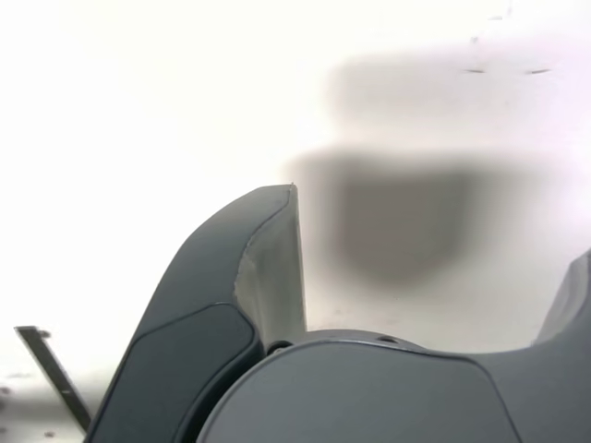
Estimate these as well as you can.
How far is the spot at x=98, y=104 from me, looking through this camera?
Around 21.0 cm
Tell me which of the spot at x=589, y=125 and the spot at x=440, y=278 is more distant from the lens.
The spot at x=440, y=278
What's the depth of the spot at x=43, y=409 in this frame?
Around 35.1 cm
Between the spot at x=20, y=392 and the spot at x=397, y=34, which is further from where the shot was taken?
The spot at x=20, y=392
